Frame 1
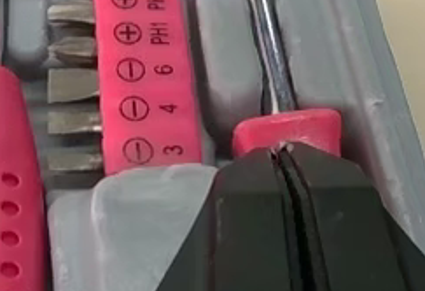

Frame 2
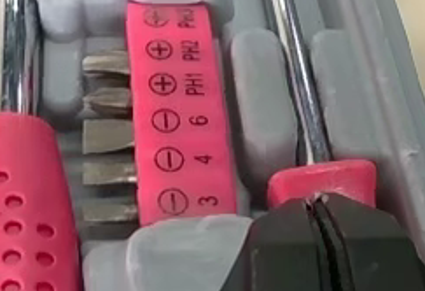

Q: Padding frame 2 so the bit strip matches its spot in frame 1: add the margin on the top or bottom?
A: bottom
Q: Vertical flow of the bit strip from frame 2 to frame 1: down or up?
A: up
